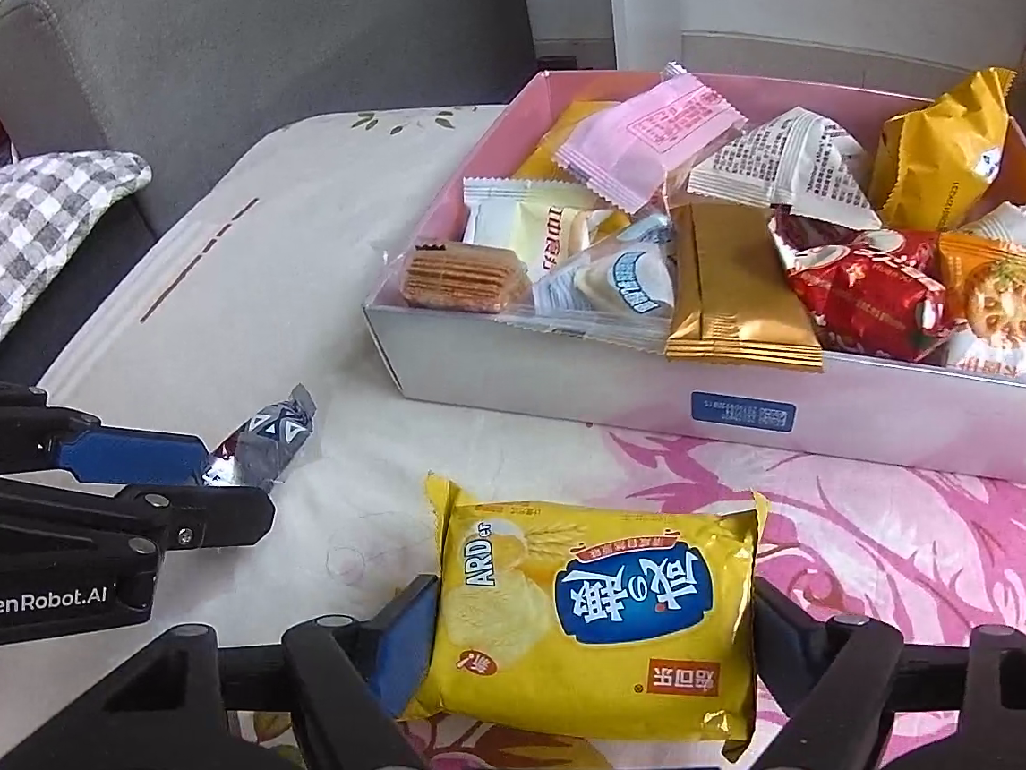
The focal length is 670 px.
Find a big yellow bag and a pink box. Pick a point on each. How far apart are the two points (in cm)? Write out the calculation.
Big yellow bag: at (594, 624), depth ≈ 12.1 cm
Pink box: at (868, 409), depth ≈ 18.2 cm
Difference across the image ≈ 9.0 cm
Depth difference = 18.2 − 12.1 = 6.1 cm
Straight-line distance = √(difference across the image² + depth difference²) = √(9.0² + 6.1²) = 10.9 cm
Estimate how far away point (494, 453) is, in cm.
22.4
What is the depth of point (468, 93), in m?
0.861
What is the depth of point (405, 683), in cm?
10.9
